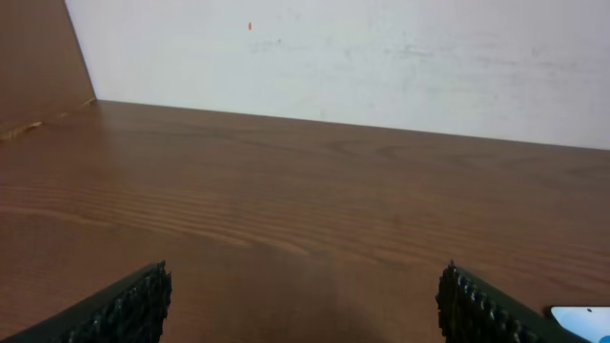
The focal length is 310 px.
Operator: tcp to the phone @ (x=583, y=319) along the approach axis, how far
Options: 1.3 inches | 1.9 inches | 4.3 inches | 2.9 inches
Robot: 4.3 inches
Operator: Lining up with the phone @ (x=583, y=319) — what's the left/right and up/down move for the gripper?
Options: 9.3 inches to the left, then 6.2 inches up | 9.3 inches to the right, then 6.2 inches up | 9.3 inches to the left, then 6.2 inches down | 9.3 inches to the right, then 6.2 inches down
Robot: 9.3 inches to the right, then 6.2 inches down
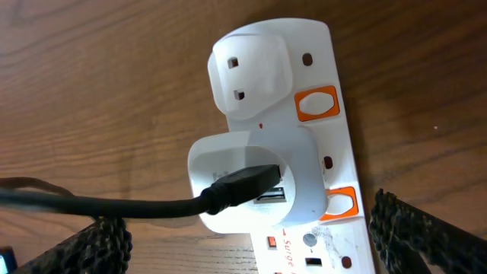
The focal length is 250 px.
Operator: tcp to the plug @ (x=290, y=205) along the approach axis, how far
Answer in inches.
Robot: 0.4 inches
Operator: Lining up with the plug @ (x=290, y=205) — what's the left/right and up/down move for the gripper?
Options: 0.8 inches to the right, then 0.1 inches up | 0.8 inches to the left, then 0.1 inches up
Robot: 0.8 inches to the right, then 0.1 inches up
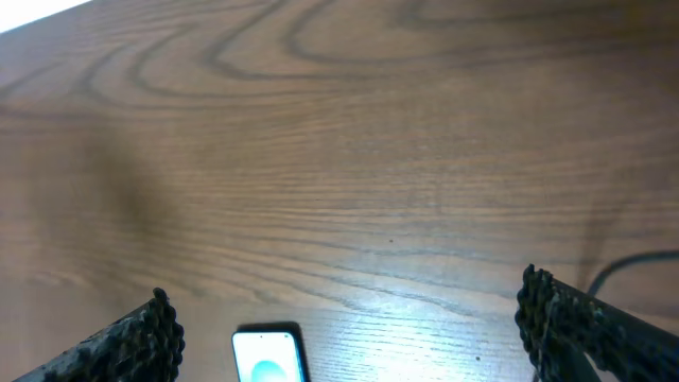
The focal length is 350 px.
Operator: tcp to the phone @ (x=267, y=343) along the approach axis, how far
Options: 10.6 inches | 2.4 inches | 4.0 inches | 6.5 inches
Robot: 6.5 inches
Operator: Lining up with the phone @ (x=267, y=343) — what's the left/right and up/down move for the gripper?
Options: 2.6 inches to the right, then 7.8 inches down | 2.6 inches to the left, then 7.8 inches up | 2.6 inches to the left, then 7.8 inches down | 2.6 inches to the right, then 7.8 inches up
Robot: 2.6 inches to the left, then 7.8 inches down
